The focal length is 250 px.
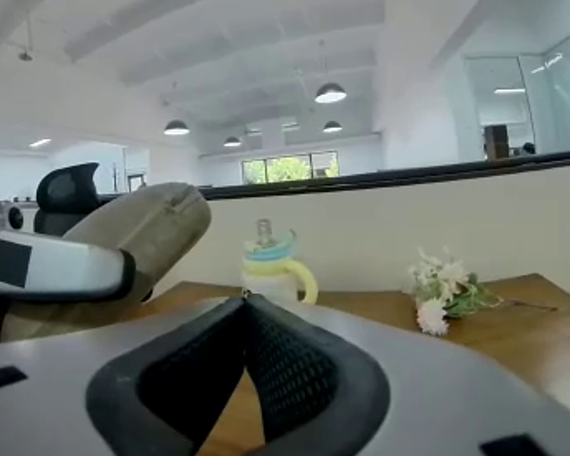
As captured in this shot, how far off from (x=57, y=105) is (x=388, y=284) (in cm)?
538.6

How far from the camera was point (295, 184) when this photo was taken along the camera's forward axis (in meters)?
0.690

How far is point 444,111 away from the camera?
2.559 m

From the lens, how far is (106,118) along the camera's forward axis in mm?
3958

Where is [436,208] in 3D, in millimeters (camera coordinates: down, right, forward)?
(-36, 376, 588)

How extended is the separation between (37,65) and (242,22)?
3686mm

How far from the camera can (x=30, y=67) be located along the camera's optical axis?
2.313 m

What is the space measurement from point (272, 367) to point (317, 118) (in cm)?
593.8

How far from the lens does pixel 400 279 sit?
2.035 feet

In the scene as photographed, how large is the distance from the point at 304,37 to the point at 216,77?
1.933 m

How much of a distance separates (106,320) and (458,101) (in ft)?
11.617

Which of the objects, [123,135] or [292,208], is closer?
[292,208]

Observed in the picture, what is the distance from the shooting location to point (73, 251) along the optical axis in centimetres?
9.2

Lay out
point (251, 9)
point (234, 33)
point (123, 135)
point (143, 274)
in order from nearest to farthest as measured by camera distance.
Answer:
point (143, 274) < point (251, 9) < point (234, 33) < point (123, 135)

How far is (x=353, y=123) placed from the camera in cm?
521.3

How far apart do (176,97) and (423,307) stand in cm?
585.0

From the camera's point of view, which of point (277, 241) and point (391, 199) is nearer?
point (277, 241)

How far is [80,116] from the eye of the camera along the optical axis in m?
3.468

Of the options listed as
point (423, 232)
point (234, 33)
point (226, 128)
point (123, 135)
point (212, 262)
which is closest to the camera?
point (423, 232)

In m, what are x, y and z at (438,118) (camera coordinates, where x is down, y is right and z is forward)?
(-1.281, 1.985, 2.767)

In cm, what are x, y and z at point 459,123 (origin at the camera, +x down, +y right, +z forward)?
(-111.7, 210.7, 252.9)

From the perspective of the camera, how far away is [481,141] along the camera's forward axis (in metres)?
2.488

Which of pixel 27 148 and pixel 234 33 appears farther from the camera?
pixel 27 148
